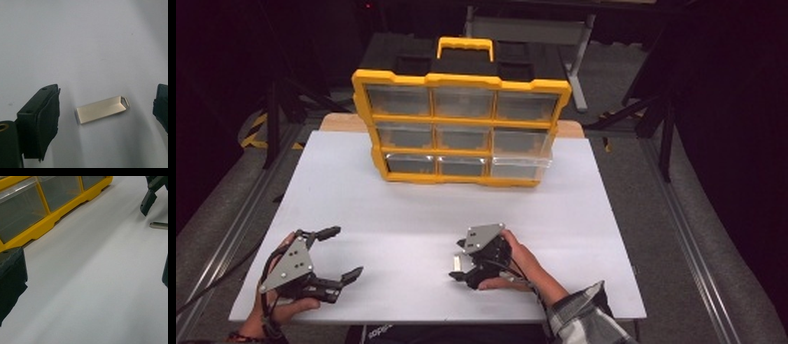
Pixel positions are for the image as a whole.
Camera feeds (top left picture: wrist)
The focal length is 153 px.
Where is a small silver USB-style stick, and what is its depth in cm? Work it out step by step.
Pixel: (103, 109)
Opposite edges: (76, 116), (126, 101)
Apparent span = sqrt((126 - 76)**2 + (116 - 101)**2) = 52 px
Actual span ~ 4.1 cm
Depth = focal length * actual span / apparent span = 153 * 4.1 / 52 = 12.1 cm
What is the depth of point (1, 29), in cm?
14.8
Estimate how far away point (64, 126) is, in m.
0.110
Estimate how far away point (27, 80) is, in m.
0.125
